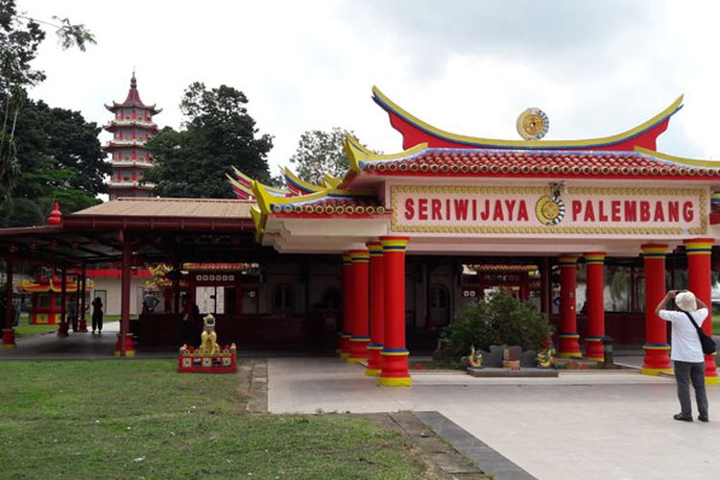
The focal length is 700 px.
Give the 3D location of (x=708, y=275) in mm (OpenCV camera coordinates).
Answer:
(6683, 673, 13477)

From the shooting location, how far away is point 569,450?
281 inches

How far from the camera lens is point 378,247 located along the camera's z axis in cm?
1439

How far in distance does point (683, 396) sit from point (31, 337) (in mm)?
24436

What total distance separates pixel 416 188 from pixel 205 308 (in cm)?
3606

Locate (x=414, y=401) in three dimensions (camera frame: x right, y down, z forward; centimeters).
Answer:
(82, 243, 1055)

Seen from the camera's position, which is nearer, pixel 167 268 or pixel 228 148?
pixel 167 268

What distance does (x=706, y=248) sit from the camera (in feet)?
44.1

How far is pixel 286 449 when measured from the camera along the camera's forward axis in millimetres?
6809

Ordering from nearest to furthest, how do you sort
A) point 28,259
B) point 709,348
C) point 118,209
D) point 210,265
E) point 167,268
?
point 709,348, point 118,209, point 28,259, point 210,265, point 167,268

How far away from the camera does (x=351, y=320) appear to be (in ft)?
61.1

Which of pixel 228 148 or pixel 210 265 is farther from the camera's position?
pixel 228 148

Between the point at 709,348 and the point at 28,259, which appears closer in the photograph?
the point at 709,348

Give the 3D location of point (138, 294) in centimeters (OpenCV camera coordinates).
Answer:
(-1617, 396, 5128)

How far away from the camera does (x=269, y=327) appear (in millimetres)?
23953

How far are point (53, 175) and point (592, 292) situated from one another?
40583mm

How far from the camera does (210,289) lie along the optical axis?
4894cm

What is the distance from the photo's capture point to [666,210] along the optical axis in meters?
13.3

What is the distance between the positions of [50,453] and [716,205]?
1265 centimetres

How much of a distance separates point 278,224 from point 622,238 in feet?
21.0

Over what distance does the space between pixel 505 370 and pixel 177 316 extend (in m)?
12.4

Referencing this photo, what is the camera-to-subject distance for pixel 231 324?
23516 millimetres

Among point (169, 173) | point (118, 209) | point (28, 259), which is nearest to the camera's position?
point (118, 209)
